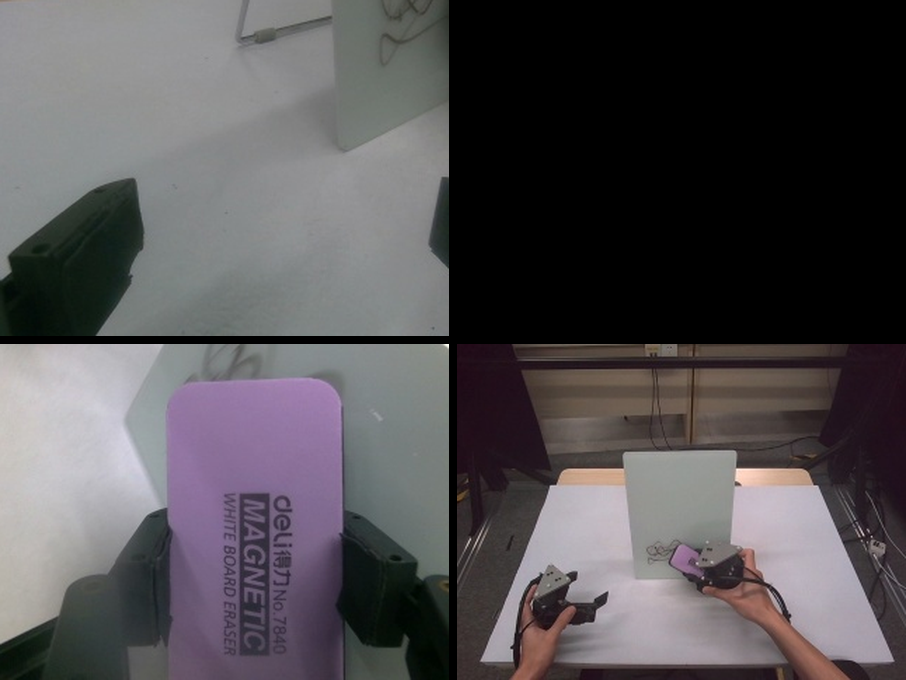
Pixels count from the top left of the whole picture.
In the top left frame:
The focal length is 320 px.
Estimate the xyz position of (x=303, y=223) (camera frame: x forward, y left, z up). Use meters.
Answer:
(0.155, -0.039, -0.027)

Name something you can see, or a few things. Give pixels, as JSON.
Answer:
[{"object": "thin wire stand", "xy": [266, 33]}]

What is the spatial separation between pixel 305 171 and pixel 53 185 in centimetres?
13.5

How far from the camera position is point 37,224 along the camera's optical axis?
15.9 centimetres

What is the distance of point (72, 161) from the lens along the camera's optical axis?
188 millimetres

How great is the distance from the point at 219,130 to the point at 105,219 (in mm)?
136

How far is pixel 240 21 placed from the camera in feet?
0.940

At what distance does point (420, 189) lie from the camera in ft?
0.550

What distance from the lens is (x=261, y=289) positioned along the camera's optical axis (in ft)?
0.439

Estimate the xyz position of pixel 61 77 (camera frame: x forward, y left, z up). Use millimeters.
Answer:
(248, 120, 67)

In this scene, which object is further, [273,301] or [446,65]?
[446,65]

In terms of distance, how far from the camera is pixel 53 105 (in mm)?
225

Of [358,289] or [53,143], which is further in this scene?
[53,143]

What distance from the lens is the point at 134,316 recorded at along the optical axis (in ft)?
0.422

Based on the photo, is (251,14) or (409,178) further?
(251,14)

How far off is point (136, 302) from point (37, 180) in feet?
0.301

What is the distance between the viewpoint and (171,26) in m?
0.307
